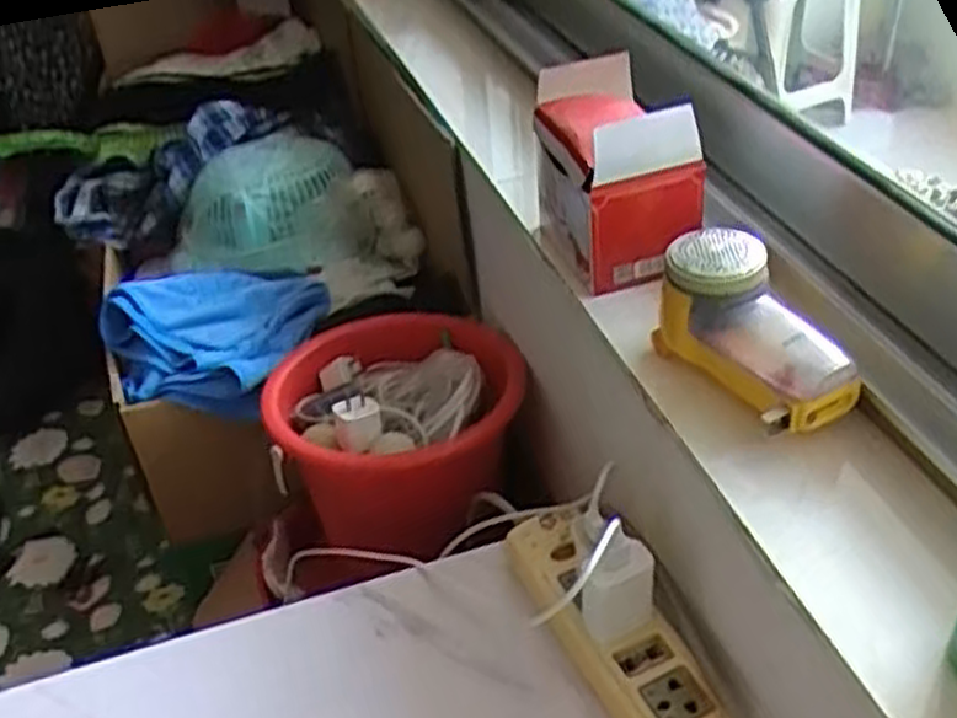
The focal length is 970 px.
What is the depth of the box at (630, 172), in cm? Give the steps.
Endpoints: (619, 52), (619, 289)
Physical size ≈ 16.6 cm
Apparent size = 289 − 52 = 237 px
Distance = focal length × physical size ÷ apparent size = 970 × 16.6 ÷ 237 = 67.9 cm
